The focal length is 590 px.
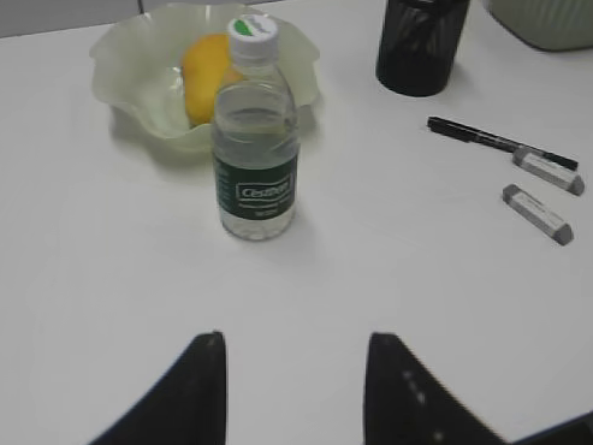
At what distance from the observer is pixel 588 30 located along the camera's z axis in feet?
2.193

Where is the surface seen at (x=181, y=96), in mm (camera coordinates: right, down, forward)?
(-115, -125, 586)

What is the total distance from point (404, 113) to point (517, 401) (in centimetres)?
30.4

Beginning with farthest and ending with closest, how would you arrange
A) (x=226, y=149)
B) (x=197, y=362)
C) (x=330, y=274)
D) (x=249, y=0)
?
(x=249, y=0) → (x=330, y=274) → (x=226, y=149) → (x=197, y=362)

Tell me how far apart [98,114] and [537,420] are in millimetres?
447

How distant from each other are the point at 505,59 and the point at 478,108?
10.6 cm

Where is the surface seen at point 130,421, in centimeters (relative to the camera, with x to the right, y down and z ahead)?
(-2.4, 2.8, 8.4)

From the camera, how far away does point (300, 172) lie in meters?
0.523

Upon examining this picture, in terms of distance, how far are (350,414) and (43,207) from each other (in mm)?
291

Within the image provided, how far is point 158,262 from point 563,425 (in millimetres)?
296

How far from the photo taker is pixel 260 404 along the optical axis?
1.228ft

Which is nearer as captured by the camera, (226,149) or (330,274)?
(226,149)

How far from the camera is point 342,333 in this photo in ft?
1.355

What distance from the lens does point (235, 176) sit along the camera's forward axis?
1.368 ft

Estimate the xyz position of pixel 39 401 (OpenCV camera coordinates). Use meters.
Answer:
(-0.160, 0.111, 0.366)

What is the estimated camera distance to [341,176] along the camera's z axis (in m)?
0.523

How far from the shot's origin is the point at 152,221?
47.3 cm

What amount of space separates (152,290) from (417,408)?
0.361m

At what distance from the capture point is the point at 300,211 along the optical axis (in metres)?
0.492

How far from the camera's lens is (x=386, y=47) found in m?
0.595

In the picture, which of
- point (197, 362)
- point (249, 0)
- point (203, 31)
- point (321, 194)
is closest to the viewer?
point (197, 362)

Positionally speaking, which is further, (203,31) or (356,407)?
(203,31)

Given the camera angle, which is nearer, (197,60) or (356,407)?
(356,407)
